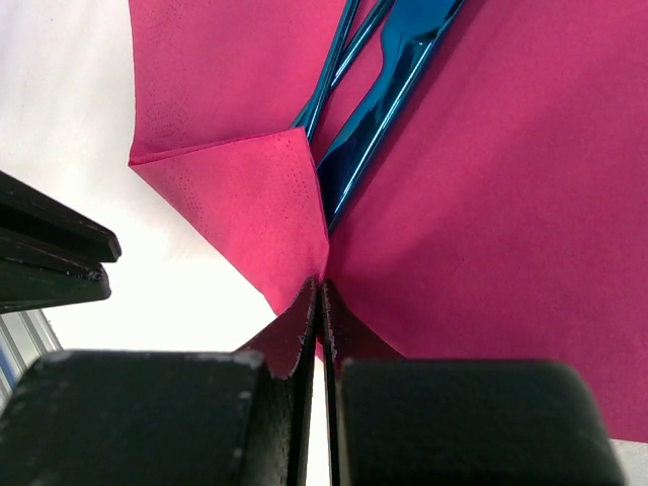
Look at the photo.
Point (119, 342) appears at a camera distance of 218mm.
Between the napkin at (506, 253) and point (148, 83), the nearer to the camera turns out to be the napkin at (506, 253).
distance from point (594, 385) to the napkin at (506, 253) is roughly 44mm
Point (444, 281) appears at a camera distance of 131mm.
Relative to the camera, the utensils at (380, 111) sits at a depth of 129mm.
